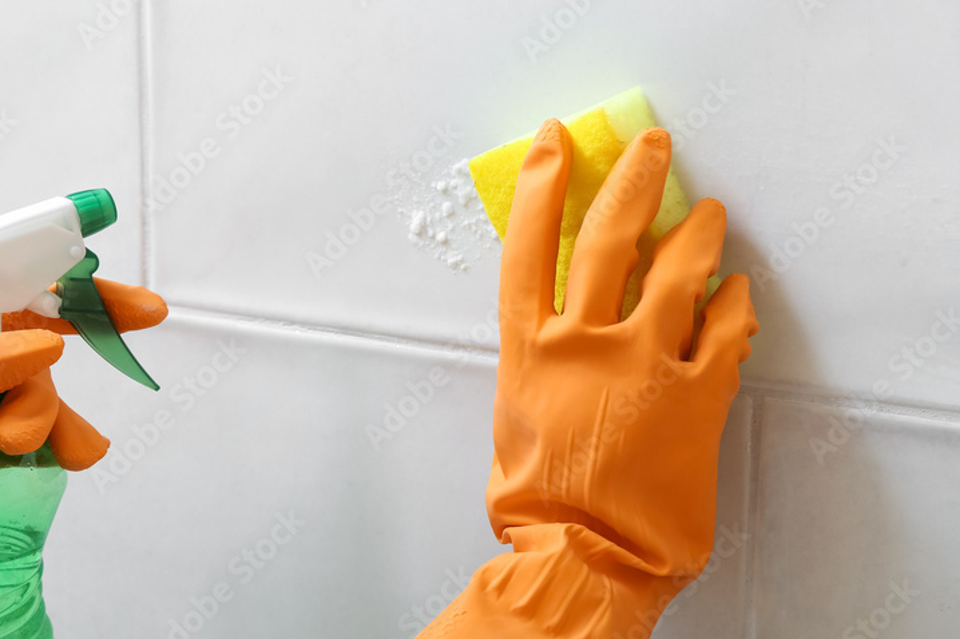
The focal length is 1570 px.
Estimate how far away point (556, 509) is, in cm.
63.8
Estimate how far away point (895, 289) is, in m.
0.61
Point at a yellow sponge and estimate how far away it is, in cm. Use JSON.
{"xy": [586, 181], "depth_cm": 62.8}
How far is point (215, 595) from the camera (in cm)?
79.1
